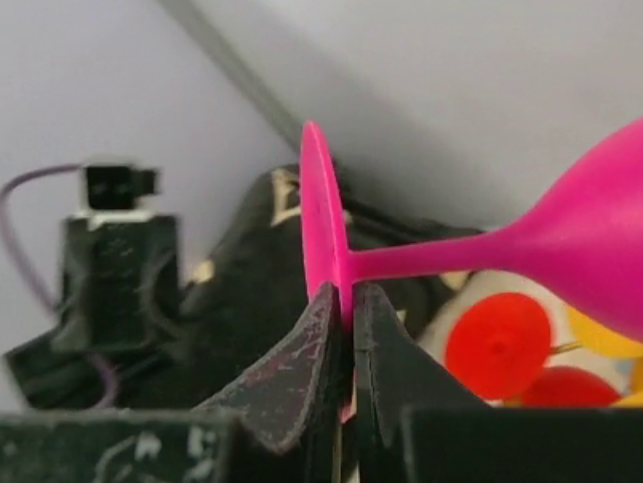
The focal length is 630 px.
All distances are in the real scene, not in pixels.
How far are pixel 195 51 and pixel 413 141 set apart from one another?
0.36 m

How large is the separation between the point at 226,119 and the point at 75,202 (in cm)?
25.8

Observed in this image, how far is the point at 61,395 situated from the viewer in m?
0.51

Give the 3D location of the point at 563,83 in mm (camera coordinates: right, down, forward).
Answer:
(265, -172, 657)

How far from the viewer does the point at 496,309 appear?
39.9cm

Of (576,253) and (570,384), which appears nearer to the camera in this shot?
(576,253)

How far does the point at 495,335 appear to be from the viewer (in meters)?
0.39

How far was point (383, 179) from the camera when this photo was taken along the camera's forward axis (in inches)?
41.45

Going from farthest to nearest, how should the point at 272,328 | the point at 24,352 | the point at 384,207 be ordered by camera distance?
the point at 384,207
the point at 272,328
the point at 24,352

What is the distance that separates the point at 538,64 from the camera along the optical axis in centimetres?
65.7

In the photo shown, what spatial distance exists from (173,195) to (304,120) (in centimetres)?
24.6

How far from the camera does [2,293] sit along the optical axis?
32.71 inches

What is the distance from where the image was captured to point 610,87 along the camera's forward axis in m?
0.62

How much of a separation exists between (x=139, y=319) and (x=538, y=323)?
28.1 centimetres

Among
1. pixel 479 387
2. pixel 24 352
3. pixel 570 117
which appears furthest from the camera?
pixel 570 117

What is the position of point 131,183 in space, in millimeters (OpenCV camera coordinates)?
(-151, -47, 512)

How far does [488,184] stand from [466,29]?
27.8cm

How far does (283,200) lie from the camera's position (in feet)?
2.97

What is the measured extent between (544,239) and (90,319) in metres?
0.39

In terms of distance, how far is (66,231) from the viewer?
477 millimetres

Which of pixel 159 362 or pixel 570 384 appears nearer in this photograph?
pixel 570 384

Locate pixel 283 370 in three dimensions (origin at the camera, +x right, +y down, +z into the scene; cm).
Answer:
(-0.5, 1.9, 9.4)

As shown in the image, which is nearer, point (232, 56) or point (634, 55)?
point (634, 55)
